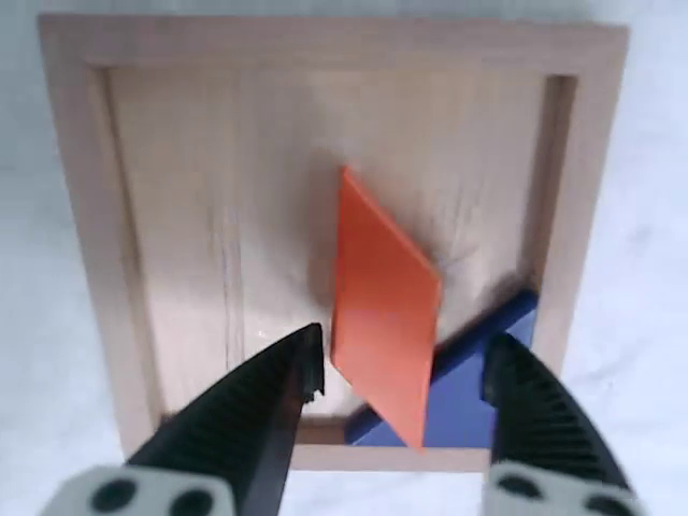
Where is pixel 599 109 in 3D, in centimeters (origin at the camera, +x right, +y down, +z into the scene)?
(5.5, -3.3, 10.8)

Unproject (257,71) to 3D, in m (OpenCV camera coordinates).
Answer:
(-0.021, -0.040, 0.103)

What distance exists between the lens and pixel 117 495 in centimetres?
7.0

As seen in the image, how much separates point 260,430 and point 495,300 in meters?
0.071

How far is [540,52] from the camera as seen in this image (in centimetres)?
10.3

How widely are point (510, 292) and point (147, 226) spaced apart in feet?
0.306

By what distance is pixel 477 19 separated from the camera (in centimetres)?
10.0

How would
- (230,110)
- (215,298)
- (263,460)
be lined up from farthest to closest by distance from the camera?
1. (215,298)
2. (230,110)
3. (263,460)

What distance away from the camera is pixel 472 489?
0.526 ft

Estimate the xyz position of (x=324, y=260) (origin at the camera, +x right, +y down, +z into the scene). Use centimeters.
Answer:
(-0.8, 0.1, 12.2)

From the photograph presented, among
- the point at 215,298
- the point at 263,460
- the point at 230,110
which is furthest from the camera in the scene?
the point at 215,298

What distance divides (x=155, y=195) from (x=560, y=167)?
0.312 feet

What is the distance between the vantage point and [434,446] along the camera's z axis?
139 millimetres

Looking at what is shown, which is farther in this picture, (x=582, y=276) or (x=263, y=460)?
(x=582, y=276)

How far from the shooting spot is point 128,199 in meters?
0.115

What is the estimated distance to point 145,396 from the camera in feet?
0.451

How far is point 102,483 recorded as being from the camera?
7.1 centimetres

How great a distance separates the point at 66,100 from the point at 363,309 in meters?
0.081

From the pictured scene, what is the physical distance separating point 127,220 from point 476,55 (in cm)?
8.8

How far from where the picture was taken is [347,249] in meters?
0.115

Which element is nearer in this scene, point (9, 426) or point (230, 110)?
point (230, 110)

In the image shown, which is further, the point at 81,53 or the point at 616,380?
the point at 616,380

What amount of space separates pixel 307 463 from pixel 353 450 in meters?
0.015
